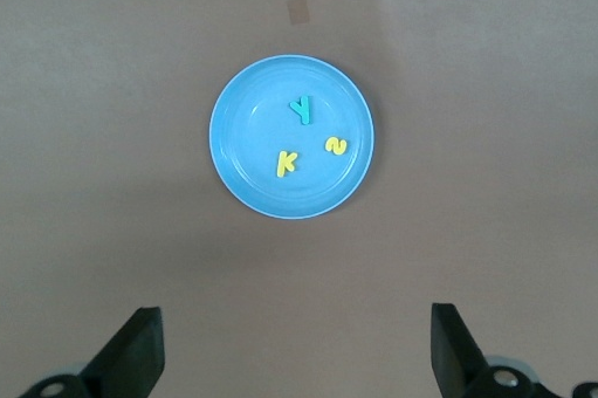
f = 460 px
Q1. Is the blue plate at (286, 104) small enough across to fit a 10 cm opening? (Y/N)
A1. N

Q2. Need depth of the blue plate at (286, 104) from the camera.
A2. 55.7 cm

